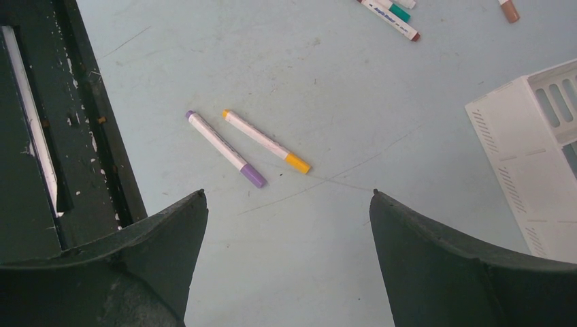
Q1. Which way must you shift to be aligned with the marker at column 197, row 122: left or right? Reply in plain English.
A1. Left, that's it.

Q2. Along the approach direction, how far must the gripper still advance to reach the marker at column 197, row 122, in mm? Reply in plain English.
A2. 171 mm more.

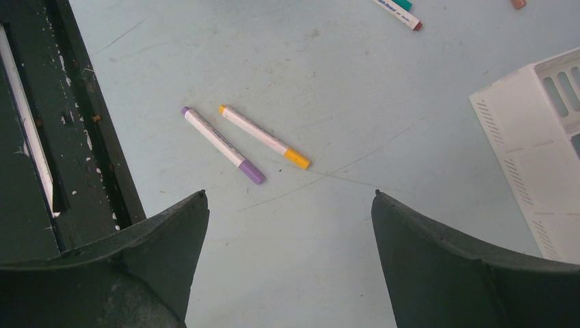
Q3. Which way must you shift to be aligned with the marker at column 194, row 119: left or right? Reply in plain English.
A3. Left, that's it.

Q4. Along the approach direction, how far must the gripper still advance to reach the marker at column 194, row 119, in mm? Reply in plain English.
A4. 170 mm more.

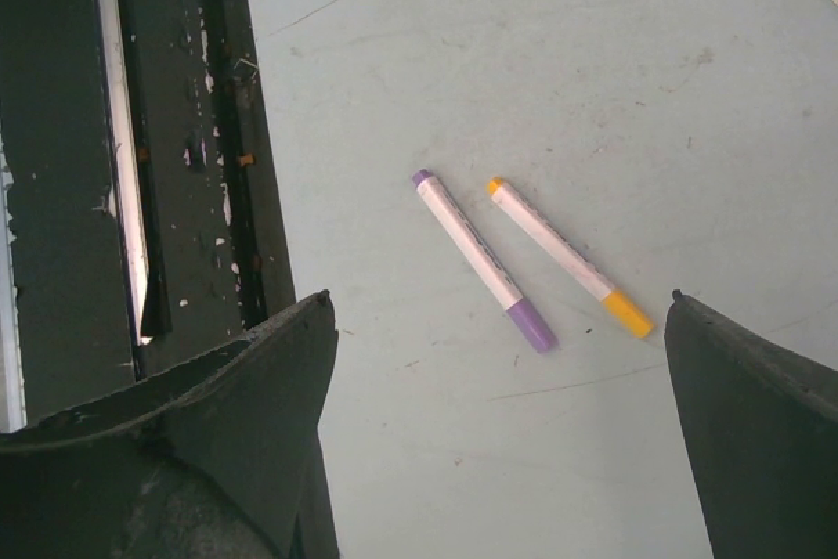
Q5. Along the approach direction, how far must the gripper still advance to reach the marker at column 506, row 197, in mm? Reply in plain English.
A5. 149 mm more.

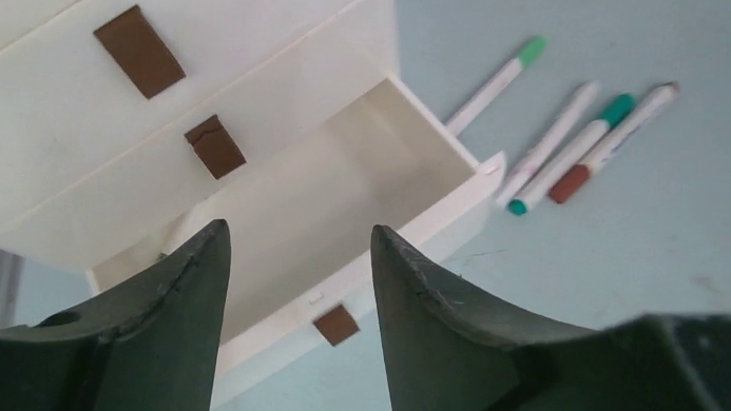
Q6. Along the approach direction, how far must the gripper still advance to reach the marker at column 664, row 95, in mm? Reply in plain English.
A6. 166 mm more.

